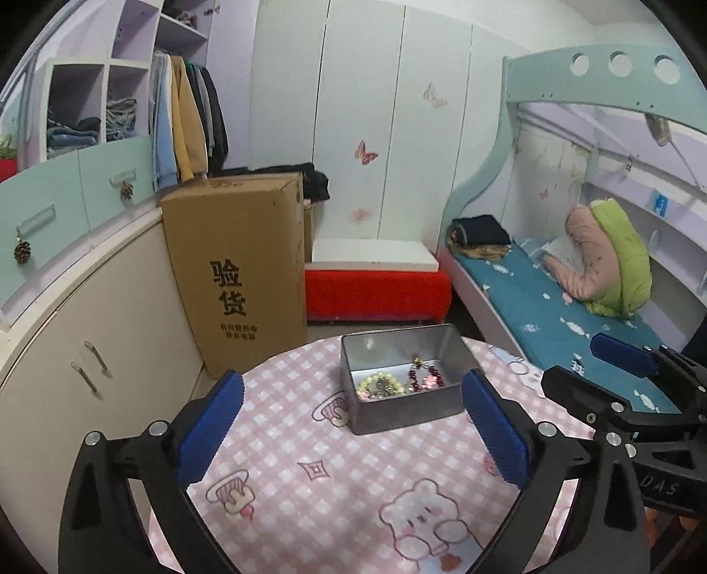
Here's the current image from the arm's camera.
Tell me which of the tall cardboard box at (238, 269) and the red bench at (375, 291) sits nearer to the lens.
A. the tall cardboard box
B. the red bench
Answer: A.
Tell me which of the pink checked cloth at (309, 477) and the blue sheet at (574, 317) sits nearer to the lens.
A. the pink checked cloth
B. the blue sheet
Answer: A.
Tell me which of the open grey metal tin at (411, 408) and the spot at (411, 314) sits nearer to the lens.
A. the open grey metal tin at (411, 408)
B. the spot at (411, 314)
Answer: A.
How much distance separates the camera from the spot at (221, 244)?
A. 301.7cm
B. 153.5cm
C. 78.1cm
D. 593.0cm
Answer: C.
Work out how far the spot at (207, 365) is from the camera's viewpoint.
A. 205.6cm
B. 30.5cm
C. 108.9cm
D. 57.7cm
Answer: C.
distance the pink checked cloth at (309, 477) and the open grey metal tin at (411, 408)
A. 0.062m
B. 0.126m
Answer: B.
